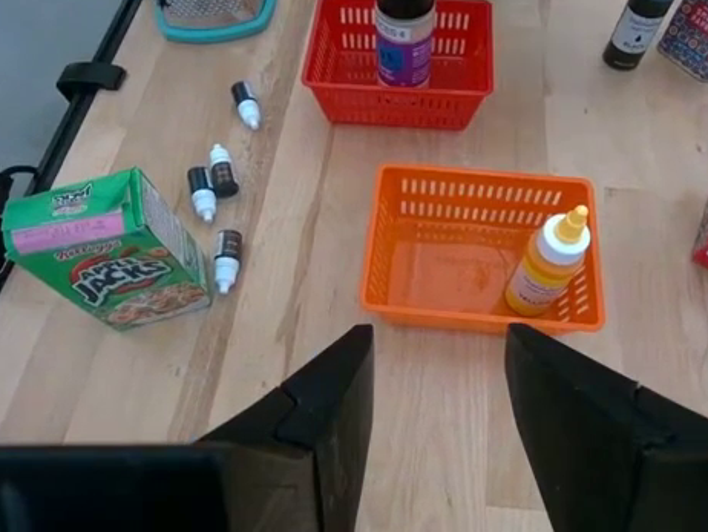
Suppose a check flags an error unless the small dark bottle at 641,23 sits left of the gripper from the camera's view. Would the check pass?
no
Considering only the small dark bottle at 641,23 and the yellow-orange bottle at 552,258, is the small dark bottle at 641,23 in the foreground or the background?
the background
To back away from the yellow-orange bottle at 552,258, should the gripper move toward the right or left side of the image?
left
